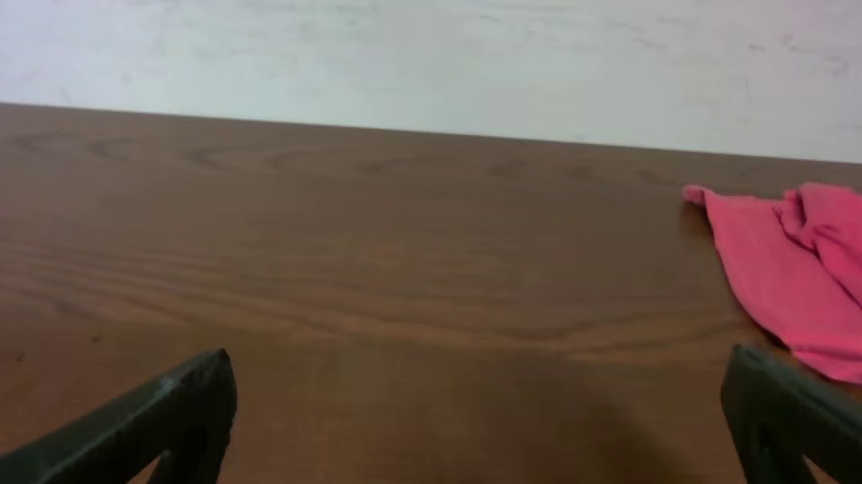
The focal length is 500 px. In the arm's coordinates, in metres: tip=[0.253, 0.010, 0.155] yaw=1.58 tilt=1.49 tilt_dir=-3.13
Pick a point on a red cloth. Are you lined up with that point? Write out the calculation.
Red cloth: at (848, 268)
Going straight down, the gripper lands: below the picture
Offset right in the picture ≈ 0.310 m
Offset up in the picture ≈ 0.265 m
Picture right, in the arm's axes = (cos(yaw), sin(yaw)) = (cos(1.58), sin(1.58)) = (-0.009, 1.000)
Picture up, in the arm's axes = (-sin(yaw), cos(yaw)) = (-1.000, -0.009)
Move = offset right · picture right + offset up · picture up = 0.310 · (-0.009, 1.000) + 0.265 · (-1.000, -0.009) = (-0.268, 0.308) m
Goal = tip + move = (0.253, 0.010) + (-0.268, 0.308) = (-0.015, 0.318) m
Length of the move = √((-0.268)² + 0.308²) = 0.408 m
Lined up (within 0.02 m)? 0.408 ≥ 0.02, so no
